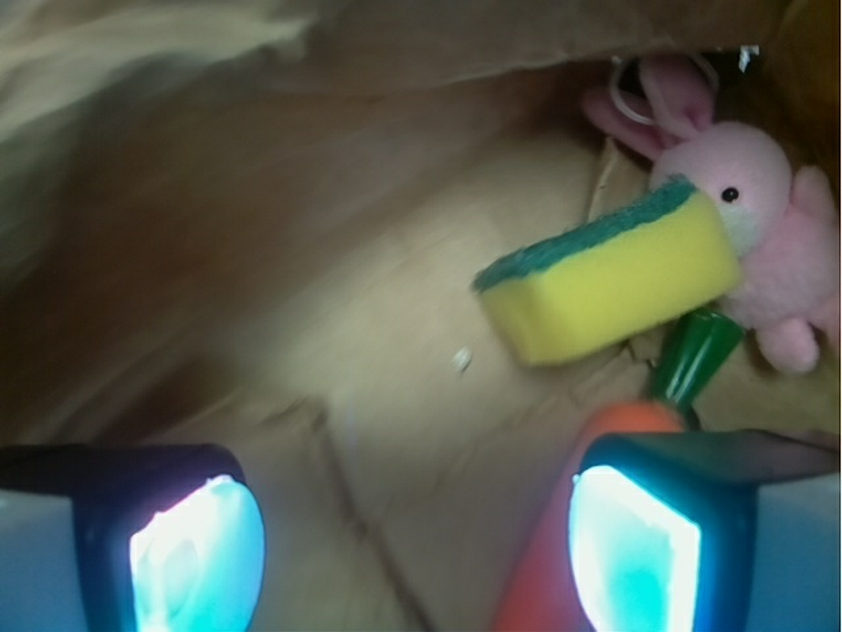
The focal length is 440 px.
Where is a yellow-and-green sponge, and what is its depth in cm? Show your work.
Pixel: (612, 275)
Edges: (584, 225), (633, 333)
Size in the image = √((633 - 584)² + (333 - 225)²) = 119 px
True size ≈ 2.9 cm
Distance = focal length × true size / size in the image = 440 × 2.9 / 119 = 10.7 cm
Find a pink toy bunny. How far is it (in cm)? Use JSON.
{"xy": [766, 228], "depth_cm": 11.1}
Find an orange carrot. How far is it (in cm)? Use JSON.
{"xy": [542, 570], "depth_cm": 12.9}
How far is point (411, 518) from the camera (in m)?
0.132
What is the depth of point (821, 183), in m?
0.106
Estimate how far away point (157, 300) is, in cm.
12.2
